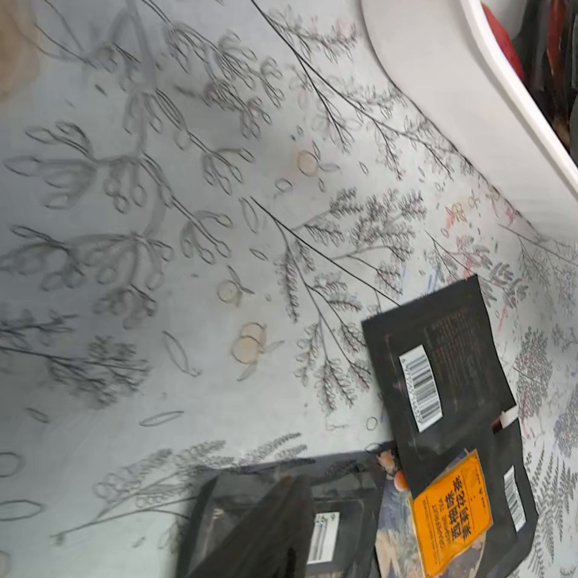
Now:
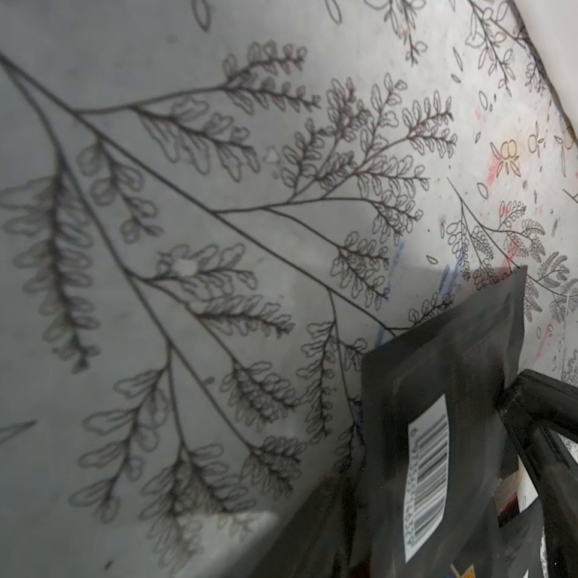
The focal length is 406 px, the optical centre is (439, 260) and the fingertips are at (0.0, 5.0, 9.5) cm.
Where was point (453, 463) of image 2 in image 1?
[439, 383]
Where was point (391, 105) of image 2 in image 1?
[392, 201]
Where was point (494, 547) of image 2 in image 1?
[490, 443]
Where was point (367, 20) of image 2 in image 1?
[378, 168]
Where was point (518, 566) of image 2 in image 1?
[505, 460]
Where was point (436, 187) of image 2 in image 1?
[419, 235]
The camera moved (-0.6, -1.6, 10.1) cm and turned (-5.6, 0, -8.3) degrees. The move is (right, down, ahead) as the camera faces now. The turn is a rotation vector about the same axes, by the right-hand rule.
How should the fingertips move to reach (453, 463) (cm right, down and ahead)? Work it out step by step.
In image 1: (439, 383)
Lens distortion: small
Corrected for the turn = (439, 383) rotated by (5.6, 0, 8.3) degrees = (424, 340)
Parallax in y = 340 − 463 = -123 px
Pixels from centre = 340 − 260 = 80 px
Depth = (focal length × move down − pixels from centre × move ahead) ÷ parallax = (406 × (-1.6) − 80 × 10.1) ÷ (-123) = (-649.6 − 808) ÷ (-123) = -1457.6 ÷ (-123) = 11.9 cm
Right of the camera ≈ 0.4 cm
Down from the camera ≈ 5.6 cm
From the fingertips = (right, down, depth) − fingertips = (0.4, 5.6, 11.9) − (0.0, 5.0, 9.5) = (0.4, 0.6, 2.4) cm
Between the fingers? no
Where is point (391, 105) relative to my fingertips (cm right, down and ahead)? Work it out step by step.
In image 1: (392, 201)
Lens distortion: small
Corrected for the turn = (392, 201) rotated by (5.6, 0, 8.3) degrees = (403, 154)
Parallax in y = 154 − 105 = 49 px
Pixels from centre = 154 − 260 = -106 px
Depth = (focal length × move down − pixels from centre × move ahead) ÷ parallax = (406 × (-1.6) − (-106) × 10.1) ÷ 49 = (-649.6 − (-1070.6)) ÷ 49 = 421 ÷ 49 = 8.6 cm
Right of the camera ≈ -1.0 cm
Down from the camera ≈ -3.1 cm
From the fingertips = (right, down, depth) − fingertips = (-1.0, -3.1, 8.6) − (0.0, 5.0, 9.5) = (-1.0, -8.1, -0.9) cm
Between the fingers? no
